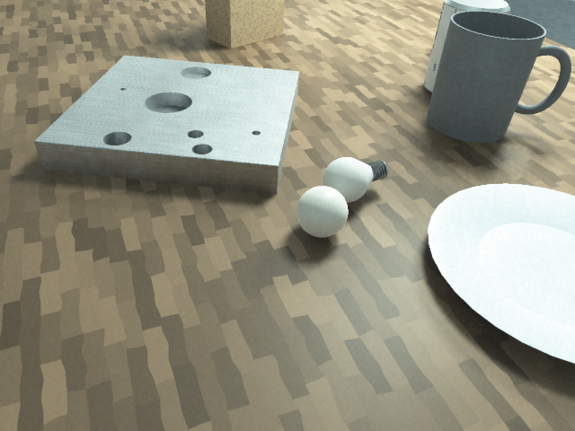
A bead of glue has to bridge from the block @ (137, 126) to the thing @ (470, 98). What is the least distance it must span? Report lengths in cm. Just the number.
15
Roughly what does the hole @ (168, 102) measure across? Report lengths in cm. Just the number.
5
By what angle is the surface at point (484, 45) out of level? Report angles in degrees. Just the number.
90
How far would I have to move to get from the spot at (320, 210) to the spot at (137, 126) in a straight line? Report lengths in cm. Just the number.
20
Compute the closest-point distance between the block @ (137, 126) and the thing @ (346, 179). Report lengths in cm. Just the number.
4
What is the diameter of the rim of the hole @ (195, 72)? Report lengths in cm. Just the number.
3
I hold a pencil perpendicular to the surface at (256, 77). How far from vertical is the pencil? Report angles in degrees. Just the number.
0
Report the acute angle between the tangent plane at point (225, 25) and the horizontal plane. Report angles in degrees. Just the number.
90
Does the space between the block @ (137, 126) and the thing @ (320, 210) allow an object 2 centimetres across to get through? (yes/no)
Yes.
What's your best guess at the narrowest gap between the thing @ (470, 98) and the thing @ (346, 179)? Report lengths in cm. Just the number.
13
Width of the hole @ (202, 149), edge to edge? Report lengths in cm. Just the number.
2
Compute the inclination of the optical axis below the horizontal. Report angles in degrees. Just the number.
39
